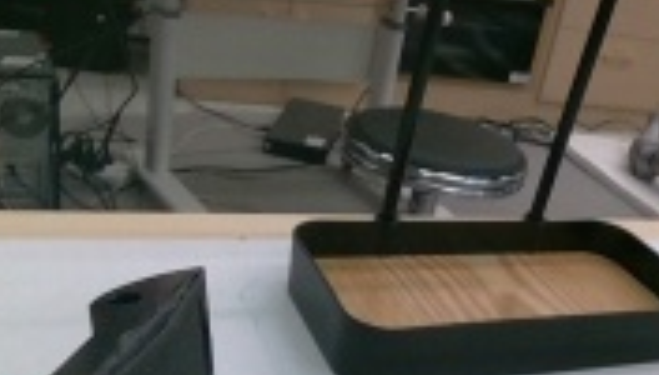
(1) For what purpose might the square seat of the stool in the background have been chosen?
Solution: The stool's seat is round, not square.
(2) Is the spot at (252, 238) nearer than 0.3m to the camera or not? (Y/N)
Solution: N.
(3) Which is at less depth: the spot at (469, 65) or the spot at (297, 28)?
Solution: The spot at (297, 28).
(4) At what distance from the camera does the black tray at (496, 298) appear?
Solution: Approximately 0.40m.
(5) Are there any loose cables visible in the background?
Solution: Yes, several cables are visible in the background.
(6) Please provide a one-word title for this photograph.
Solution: Workspace
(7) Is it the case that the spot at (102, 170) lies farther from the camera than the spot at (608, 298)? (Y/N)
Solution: Y.
